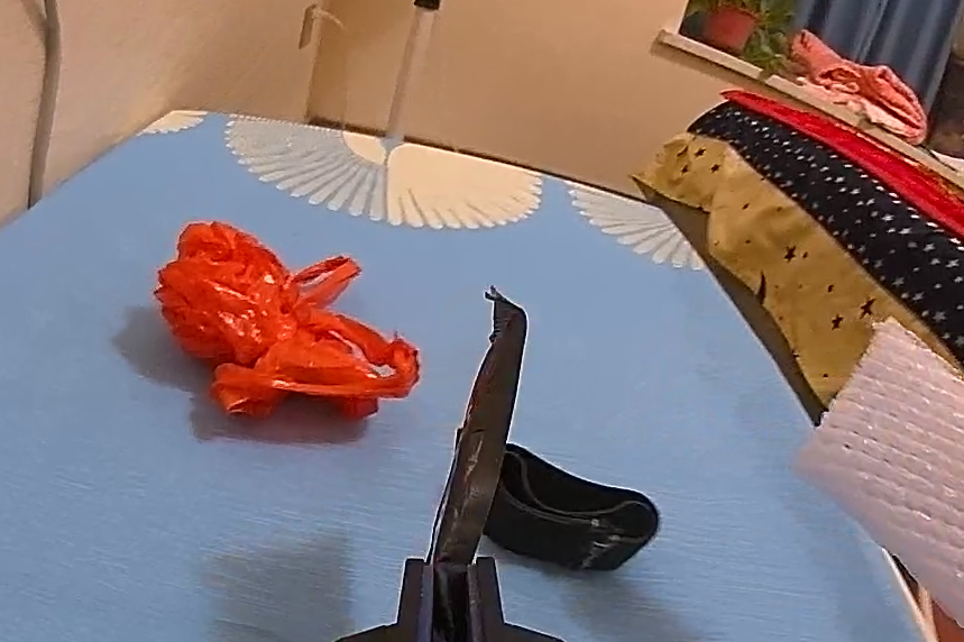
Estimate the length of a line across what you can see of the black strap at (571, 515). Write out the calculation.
True span ≈ 3.4 cm
Edge pixels: (552, 565), (586, 479)
Span in pixels = √((586 − 552)² + (565 − 479)²) = 92 px
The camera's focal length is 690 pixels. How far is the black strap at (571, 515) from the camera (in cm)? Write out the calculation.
Distance from the camera = focal length × true span / span in pixels = 690 × 3.4 / 92 = 25.5 cm
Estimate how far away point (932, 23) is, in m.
1.792
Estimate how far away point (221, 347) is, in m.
0.260
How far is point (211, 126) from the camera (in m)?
0.526
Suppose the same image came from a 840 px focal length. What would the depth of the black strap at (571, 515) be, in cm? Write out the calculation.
Distance from the camera = focal length × true span / span in pixels = 840 × 3.4 / 92 = 31.0 cm
